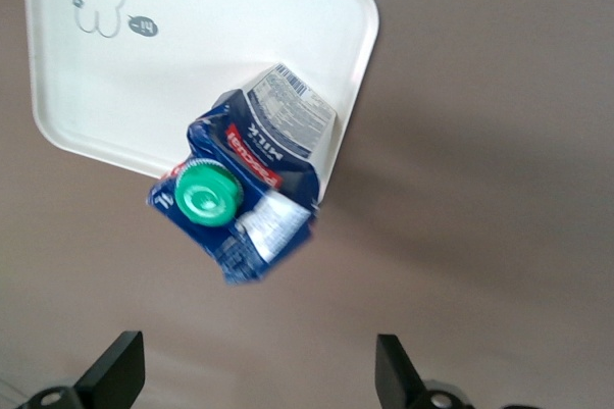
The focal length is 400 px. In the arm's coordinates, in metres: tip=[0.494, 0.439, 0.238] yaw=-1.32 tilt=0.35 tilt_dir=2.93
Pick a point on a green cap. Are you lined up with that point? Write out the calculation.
Green cap: pixel (207, 191)
Where the gripper would land: (317, 156)
Gap right in the picture ~ -0.036 m
Gap up in the picture ~ 0.048 m (as if seen from straight overhead; perspective puts the point's pixel below the landing spot)
Picture right, in the arm's axes = (cos(yaw), sin(yaw)) = (cos(-1.32), sin(-1.32)) = (0.248, -0.969)
Picture up, in the arm's axes = (-sin(yaw), cos(yaw)) = (0.969, 0.248)
Move = gap right * picture right + gap up * picture up = -0.036 * (0.248, -0.969) + 0.048 * (0.969, 0.248) = (0.038, 0.047) m
Goal = tip + move = (0.494, 0.439) + (0.038, 0.047) = (0.532, 0.486) m
Length of the move = sqrt(0.038**2 + 0.047**2) = 0.060 m
Lined up (within 0.02 m)? 0.060 >= 0.02, so no
